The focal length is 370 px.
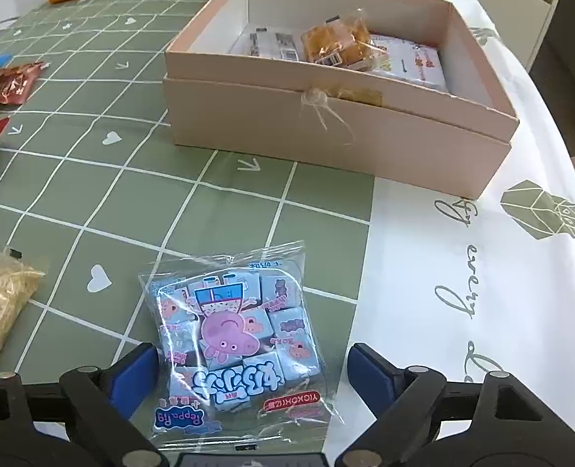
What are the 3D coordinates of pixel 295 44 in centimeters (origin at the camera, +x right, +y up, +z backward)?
(1.1, 17.0, -30.8)

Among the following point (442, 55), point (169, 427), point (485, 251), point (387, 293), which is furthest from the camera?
point (442, 55)

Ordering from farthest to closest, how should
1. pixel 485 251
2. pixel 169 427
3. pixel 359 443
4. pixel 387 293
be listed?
pixel 485 251 → pixel 387 293 → pixel 169 427 → pixel 359 443

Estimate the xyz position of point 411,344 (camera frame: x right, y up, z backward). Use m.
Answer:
(0.060, -0.052, -0.167)

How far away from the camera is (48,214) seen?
0.194 meters

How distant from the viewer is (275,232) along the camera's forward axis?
196mm

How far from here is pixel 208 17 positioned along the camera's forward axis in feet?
0.749

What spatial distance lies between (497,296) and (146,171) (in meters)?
0.218

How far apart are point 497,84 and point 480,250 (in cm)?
10.7

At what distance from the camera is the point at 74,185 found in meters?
0.207

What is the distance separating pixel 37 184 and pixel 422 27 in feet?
1.165

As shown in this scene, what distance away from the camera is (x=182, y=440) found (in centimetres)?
12.5

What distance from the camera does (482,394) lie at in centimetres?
7.4

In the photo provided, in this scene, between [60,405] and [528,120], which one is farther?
[528,120]

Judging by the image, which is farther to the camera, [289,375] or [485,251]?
[485,251]

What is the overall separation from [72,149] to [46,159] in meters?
0.021

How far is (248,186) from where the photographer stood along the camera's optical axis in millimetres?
213

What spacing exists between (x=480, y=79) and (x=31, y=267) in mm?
312

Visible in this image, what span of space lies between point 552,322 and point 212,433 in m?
0.192

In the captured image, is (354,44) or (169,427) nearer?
(169,427)

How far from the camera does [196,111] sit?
0.207 meters

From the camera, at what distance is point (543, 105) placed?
0.293 m

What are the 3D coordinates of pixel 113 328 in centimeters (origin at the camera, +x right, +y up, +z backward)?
(-8.1, -4.4, -15.9)
